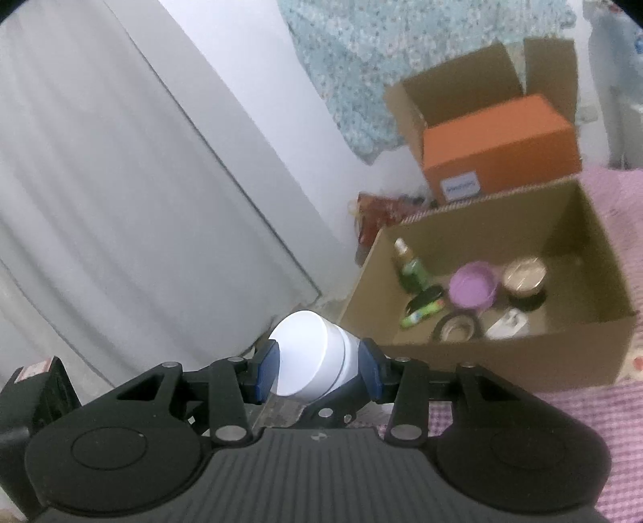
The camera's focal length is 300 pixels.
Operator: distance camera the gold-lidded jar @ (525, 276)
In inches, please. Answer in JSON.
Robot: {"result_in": 11.4}
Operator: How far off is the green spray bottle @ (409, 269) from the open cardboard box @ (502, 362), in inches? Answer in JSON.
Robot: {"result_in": 8.7}
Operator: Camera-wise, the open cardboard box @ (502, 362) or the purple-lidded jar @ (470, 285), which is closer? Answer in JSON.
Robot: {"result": "open cardboard box"}
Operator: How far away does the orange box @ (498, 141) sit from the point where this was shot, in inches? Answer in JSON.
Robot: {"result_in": 21.9}
